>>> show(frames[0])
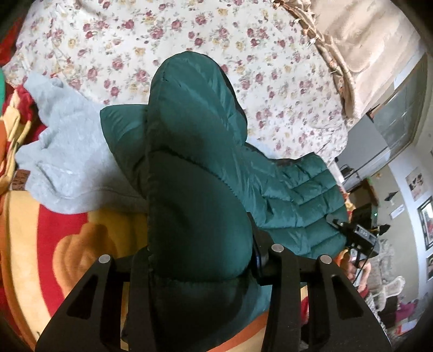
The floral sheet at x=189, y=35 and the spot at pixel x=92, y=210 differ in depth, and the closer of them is the spot at pixel x=92, y=210.
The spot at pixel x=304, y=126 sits 0.58 m from the camera.
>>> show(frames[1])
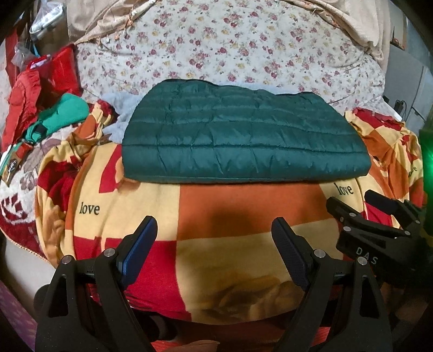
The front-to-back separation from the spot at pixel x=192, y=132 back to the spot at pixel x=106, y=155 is 0.11 m.
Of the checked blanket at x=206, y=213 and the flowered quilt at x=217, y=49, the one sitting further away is the flowered quilt.
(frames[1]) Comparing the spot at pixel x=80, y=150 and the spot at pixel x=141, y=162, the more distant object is the spot at pixel x=80, y=150.
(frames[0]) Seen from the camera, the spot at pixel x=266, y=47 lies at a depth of 0.33 m.
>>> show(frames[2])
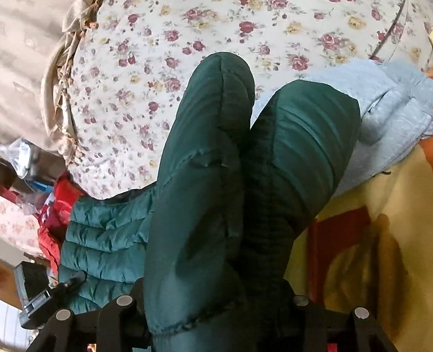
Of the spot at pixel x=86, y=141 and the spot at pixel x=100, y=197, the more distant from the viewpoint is the spot at pixel x=100, y=197.
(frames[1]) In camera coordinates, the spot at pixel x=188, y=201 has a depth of 0.25 m.
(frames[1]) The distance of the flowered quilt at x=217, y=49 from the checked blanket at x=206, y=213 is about 0.52 m.
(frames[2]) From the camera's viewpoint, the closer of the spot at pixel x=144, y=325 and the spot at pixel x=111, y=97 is the spot at pixel x=144, y=325.
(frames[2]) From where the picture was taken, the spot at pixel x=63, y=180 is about 0.77 m away.
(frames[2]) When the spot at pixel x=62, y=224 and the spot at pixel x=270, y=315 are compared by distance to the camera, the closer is the spot at pixel x=270, y=315.
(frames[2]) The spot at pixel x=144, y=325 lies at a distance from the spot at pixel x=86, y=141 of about 0.71 m.
